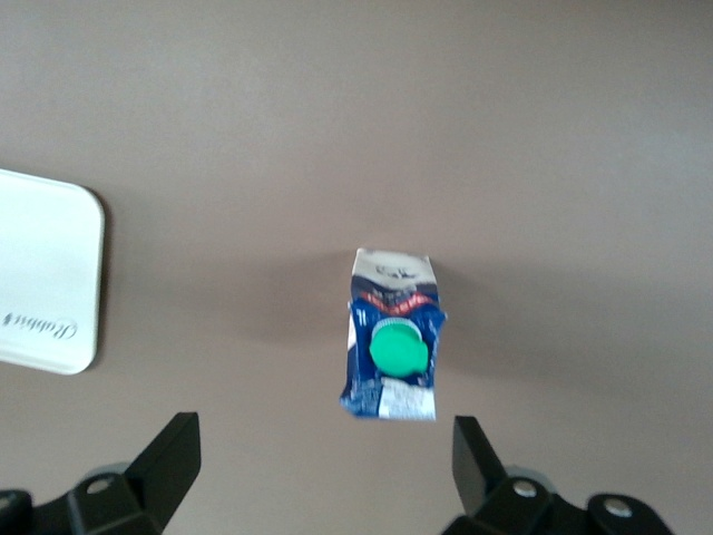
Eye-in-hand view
How far off is the spot at pixel (x=302, y=285) from whoever took this picture?
Options: 23.7cm | 46.5cm
-> 46.5cm
What distance separates the spot at pixel (x=481, y=116) from the camera?
Options: 58.6cm | 29.4cm | 41.5cm
-> 41.5cm
The spot at pixel (x=370, y=375) — depth?
Options: 27.8cm | 18.7cm
-> 27.8cm
quick q: the spot at pixel (x=536, y=68) under 30cm from the cam?
Options: No | Yes
-> No
What is the distance between the spot at pixel (x=1, y=196) and the spot at pixel (x=52, y=397), measured point to point?
Options: 24.1cm | 39.6cm | 64.9cm | 106.6cm
-> 24.1cm
